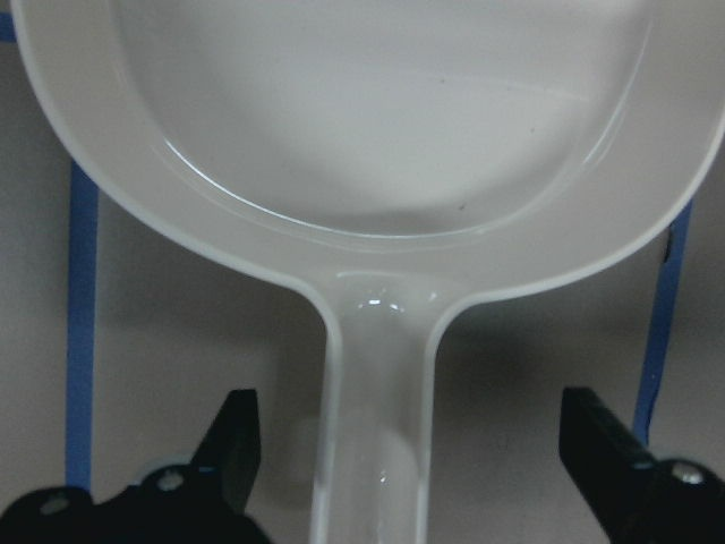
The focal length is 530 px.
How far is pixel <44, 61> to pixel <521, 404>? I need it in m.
around 0.214 m
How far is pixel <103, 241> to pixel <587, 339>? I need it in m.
around 0.202 m
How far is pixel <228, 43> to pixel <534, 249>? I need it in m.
around 0.135 m
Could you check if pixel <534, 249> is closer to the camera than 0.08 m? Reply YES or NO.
NO
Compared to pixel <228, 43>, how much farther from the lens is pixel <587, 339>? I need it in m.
around 0.038 m
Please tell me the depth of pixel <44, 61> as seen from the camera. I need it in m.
around 0.153 m
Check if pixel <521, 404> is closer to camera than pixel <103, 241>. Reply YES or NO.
NO
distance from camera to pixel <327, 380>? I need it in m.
around 0.165 m
